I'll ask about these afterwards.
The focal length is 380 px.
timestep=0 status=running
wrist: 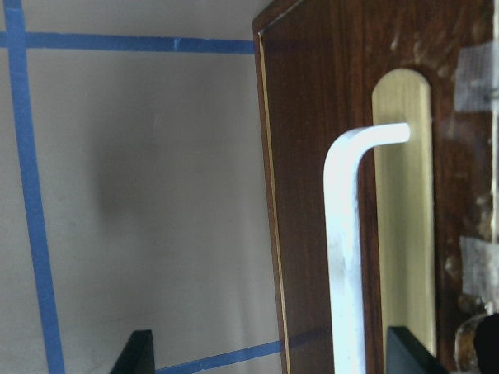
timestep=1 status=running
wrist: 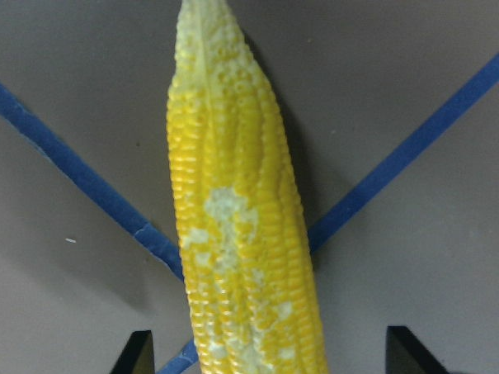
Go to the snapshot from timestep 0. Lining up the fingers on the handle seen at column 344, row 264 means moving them 1.1 inches to the right and 1.3 inches up.
